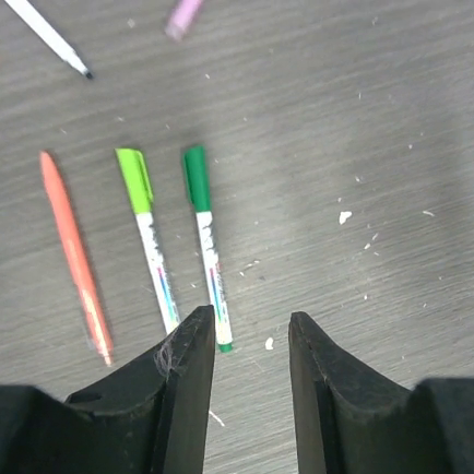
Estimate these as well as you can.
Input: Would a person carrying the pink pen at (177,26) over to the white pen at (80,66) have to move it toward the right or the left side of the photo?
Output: Left
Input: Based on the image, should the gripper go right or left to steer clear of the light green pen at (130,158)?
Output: Right
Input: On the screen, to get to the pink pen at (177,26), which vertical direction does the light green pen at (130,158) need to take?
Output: Up
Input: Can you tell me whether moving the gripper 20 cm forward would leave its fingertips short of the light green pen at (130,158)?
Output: No
